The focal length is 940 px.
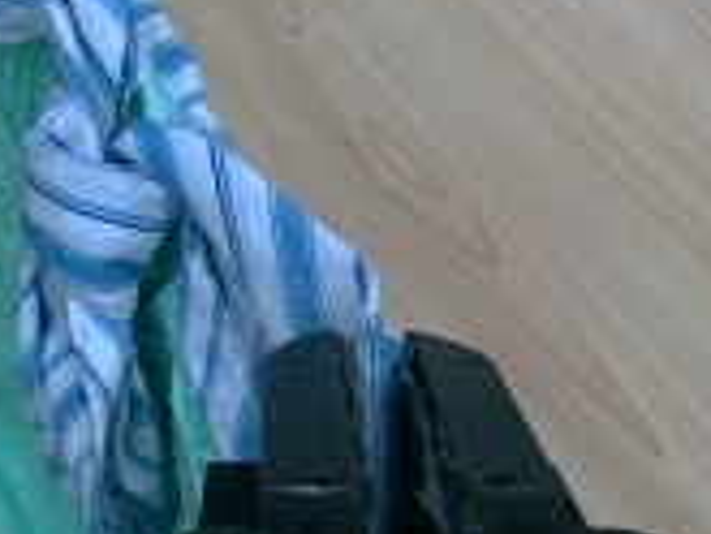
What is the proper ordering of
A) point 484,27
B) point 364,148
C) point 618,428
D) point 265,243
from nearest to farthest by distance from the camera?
point 265,243 → point 618,428 → point 364,148 → point 484,27

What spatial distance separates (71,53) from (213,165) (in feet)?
0.069

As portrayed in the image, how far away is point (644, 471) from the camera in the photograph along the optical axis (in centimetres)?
26.0

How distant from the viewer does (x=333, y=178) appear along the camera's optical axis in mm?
284

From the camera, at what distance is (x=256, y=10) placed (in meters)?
0.308

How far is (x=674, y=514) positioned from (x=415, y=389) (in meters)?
0.192

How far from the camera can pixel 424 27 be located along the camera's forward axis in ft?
1.049

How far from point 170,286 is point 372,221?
0.179 metres

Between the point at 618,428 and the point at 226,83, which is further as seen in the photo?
the point at 226,83

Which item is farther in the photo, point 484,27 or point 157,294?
point 484,27

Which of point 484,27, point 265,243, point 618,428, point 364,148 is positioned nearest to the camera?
point 265,243

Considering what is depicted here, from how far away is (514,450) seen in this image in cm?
7.9

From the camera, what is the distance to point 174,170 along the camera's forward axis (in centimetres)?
9.6

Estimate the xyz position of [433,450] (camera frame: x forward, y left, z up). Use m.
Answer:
(0.082, -0.007, -0.016)

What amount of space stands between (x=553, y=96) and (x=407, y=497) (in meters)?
0.249

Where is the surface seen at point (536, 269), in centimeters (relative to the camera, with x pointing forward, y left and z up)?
(28.4, -5.3, -0.1)

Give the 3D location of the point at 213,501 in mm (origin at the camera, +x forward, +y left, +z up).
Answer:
(79, 12, -20)

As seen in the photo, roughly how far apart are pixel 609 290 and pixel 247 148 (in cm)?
11.6

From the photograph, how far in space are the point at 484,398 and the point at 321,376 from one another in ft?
0.050

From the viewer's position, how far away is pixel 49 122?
0.100 meters

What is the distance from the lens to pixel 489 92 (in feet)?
1.025

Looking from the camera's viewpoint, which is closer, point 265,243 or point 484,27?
point 265,243

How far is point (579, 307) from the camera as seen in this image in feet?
0.921
